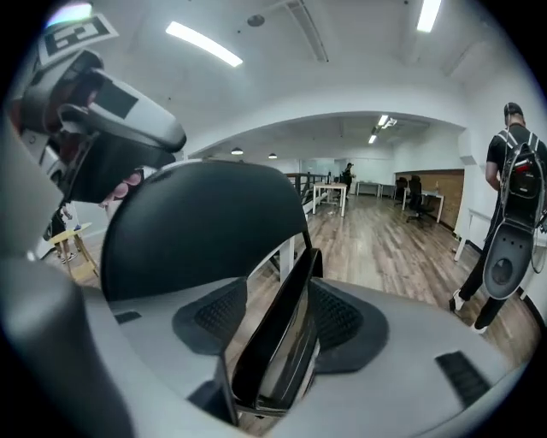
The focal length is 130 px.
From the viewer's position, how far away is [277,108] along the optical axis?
2.470m

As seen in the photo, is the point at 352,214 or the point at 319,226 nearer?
the point at 319,226

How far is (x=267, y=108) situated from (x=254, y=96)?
56.9 cm

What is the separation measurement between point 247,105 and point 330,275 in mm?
4054

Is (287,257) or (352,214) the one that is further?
(352,214)

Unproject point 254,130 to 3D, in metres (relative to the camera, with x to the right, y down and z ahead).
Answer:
(-0.542, -2.248, 3.012)

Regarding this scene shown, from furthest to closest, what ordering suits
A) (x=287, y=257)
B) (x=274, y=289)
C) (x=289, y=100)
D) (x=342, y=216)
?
(x=342, y=216) > (x=289, y=100) > (x=274, y=289) > (x=287, y=257)

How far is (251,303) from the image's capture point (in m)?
0.918

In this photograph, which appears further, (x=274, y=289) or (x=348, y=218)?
(x=348, y=218)

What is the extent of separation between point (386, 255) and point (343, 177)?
165.70 inches

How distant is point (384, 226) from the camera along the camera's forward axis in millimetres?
2260

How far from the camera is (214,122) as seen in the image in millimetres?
3421

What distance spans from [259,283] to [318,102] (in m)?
3.263

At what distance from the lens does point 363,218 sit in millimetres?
2780

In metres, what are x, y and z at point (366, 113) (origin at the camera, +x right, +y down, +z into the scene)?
(1.734, -1.941, 1.743)

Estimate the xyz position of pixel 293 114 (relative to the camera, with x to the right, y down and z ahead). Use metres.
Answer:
(0.408, -2.206, 2.360)

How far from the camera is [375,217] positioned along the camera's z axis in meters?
2.813

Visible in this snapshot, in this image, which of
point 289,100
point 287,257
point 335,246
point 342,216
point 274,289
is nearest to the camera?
point 287,257

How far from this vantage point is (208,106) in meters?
3.181

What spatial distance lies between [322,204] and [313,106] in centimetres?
318.2

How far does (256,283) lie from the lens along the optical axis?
113.0 cm

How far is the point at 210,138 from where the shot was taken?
3729 mm

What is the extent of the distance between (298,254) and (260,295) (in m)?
0.750
